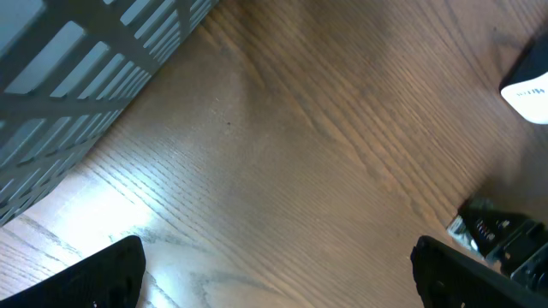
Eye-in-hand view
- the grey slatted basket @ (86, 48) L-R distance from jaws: 3.0 inches to the left
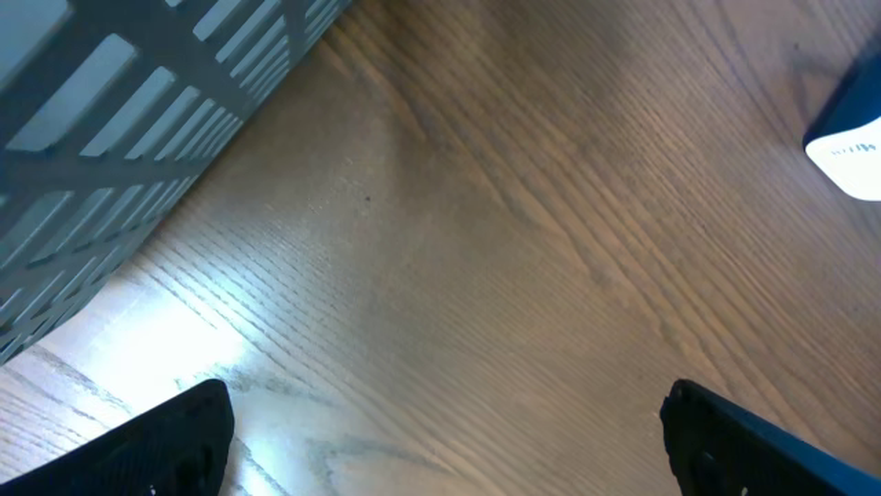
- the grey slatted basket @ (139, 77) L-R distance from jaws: 3.0 inches to the left
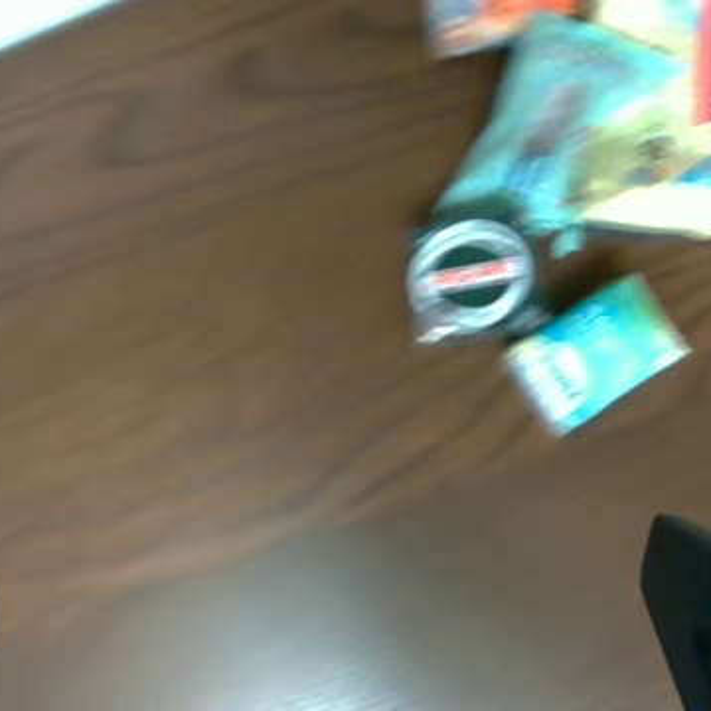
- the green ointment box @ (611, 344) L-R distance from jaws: 6.3 inches to the right
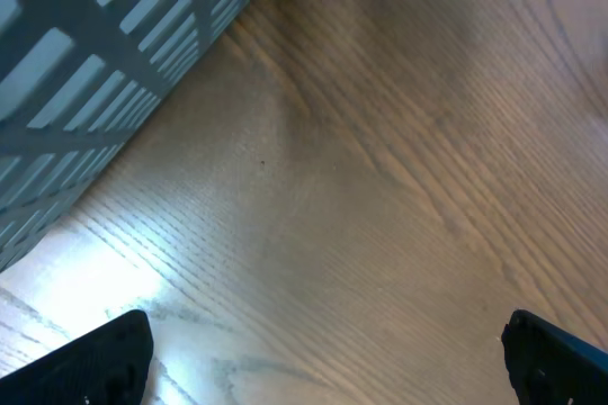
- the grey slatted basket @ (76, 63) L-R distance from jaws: 3.0 inches to the left
